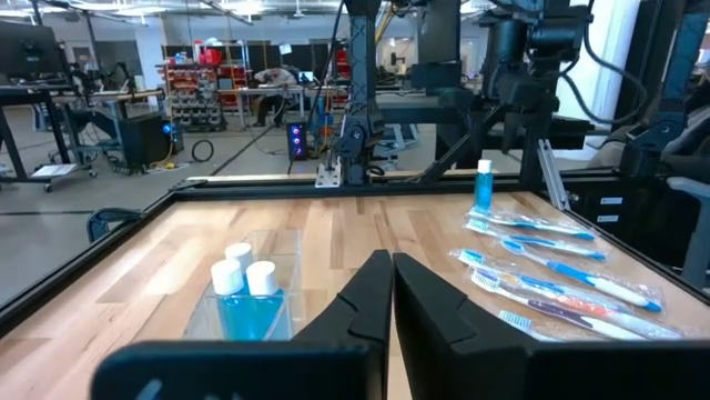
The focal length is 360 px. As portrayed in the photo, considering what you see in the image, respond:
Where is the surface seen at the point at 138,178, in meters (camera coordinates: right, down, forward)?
(-2.136, -0.248, 3.464)

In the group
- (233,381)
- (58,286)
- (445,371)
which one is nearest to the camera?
(233,381)

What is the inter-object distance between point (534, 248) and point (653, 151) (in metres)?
0.455

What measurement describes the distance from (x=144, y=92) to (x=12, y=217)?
67.04 inches

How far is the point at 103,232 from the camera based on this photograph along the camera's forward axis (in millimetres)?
570

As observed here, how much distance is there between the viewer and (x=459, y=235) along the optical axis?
1.848ft

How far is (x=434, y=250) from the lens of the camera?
51.8 cm

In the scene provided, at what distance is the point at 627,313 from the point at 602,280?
0.201ft

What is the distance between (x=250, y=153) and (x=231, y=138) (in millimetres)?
616

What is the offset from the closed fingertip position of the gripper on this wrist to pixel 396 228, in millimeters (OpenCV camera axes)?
(54, 21, 488)

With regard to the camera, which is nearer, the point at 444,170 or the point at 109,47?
the point at 444,170

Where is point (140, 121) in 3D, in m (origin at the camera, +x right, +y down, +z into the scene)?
(-2.081, -0.785, 3.407)

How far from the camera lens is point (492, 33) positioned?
559 millimetres

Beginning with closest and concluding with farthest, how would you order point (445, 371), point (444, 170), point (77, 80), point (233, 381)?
point (233, 381) → point (445, 371) → point (444, 170) → point (77, 80)

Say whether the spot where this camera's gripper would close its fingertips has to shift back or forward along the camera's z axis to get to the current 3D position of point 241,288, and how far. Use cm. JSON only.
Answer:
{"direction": "forward", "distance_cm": 18.3}

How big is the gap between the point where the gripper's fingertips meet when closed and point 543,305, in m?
0.350

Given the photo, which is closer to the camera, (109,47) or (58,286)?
(58,286)

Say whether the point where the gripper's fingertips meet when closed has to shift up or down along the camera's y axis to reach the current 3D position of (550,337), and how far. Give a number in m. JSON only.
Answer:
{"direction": "down", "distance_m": 0.109}

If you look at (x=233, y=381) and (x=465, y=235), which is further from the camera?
(x=465, y=235)

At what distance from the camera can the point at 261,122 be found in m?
4.664

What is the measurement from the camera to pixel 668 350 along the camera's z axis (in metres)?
0.035

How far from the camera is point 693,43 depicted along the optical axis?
2.029 feet

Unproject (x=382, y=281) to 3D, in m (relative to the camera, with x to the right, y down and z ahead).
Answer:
(0.006, 0.018, 0.083)

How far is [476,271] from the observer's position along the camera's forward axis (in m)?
0.453

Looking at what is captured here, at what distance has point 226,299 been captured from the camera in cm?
28.9

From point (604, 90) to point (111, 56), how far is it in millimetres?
5028

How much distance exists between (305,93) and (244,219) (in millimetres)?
3767
